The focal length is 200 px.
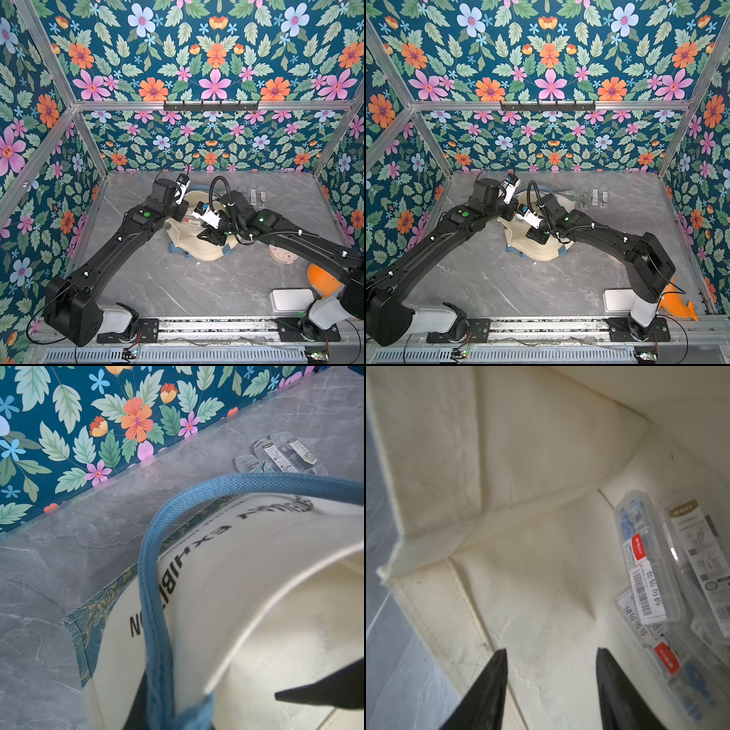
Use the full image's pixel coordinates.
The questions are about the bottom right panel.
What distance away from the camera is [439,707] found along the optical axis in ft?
0.697

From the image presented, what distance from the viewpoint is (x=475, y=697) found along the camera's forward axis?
65 mm

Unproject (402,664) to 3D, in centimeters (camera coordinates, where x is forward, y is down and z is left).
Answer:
(22.4, 12.0, 16.1)

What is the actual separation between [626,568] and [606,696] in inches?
5.25

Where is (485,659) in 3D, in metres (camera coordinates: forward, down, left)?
(0.130, 0.066, 0.040)

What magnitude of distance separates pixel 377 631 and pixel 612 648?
262 millimetres

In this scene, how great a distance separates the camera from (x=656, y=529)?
178mm

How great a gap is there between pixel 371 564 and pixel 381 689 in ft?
0.453

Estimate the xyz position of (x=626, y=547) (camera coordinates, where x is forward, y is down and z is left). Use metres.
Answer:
(0.191, -0.001, -0.073)

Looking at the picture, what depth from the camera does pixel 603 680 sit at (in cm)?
8.1

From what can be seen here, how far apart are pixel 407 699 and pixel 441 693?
36mm

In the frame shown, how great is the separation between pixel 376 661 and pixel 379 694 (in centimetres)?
3.2

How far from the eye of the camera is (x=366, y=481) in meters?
0.294

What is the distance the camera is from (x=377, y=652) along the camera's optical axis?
22.8 cm

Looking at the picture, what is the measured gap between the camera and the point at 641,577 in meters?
0.176

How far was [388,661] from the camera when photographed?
0.225m

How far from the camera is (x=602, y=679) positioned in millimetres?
83
